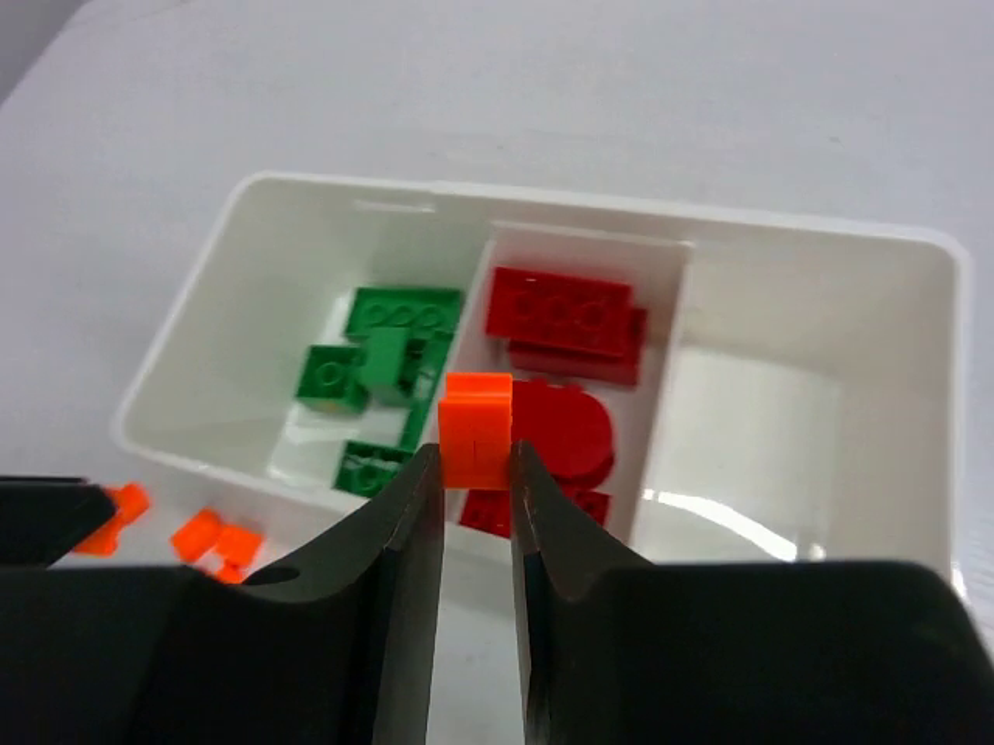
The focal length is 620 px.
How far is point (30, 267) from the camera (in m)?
0.432
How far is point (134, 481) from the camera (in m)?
0.342
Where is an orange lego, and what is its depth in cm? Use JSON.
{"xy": [474, 410], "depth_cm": 14.3}
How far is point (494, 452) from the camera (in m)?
0.148
